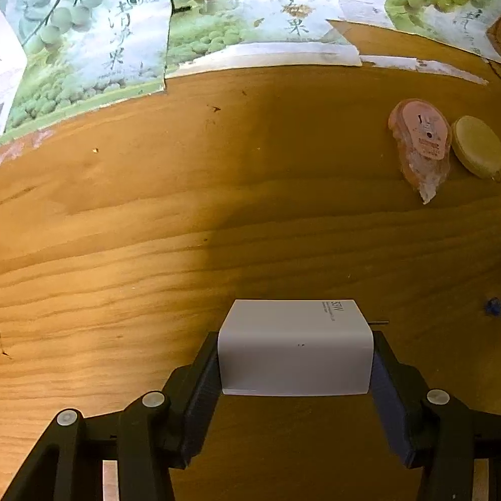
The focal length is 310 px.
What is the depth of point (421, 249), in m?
0.186
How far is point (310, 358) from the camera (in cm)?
9.4
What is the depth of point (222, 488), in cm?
14.1
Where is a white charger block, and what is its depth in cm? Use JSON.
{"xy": [293, 348], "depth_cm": 9.4}
